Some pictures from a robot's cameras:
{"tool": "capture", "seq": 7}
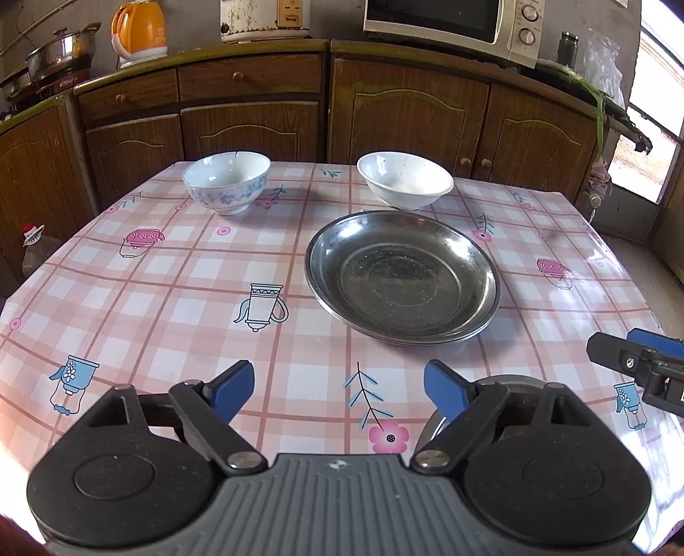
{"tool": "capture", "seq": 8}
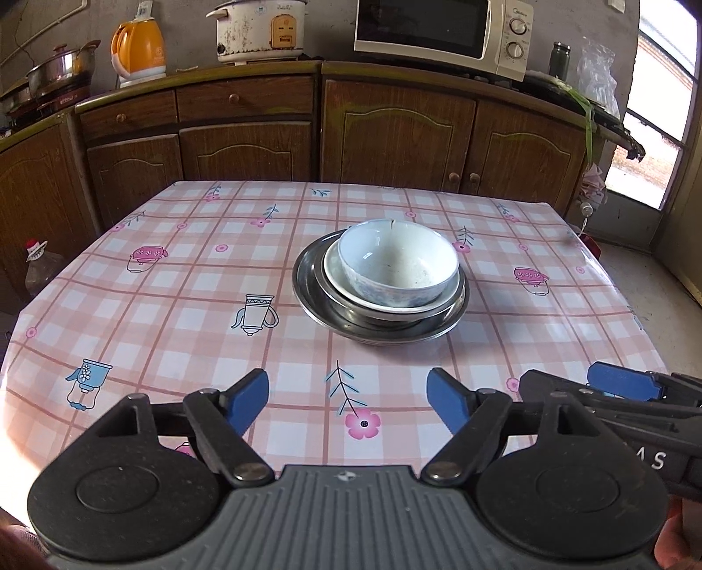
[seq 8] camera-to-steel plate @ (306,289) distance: 0.37 meters
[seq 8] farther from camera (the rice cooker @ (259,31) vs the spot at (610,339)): The rice cooker @ (259,31)
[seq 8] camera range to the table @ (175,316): 0.35 meters
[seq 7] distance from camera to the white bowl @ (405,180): 0.52 meters
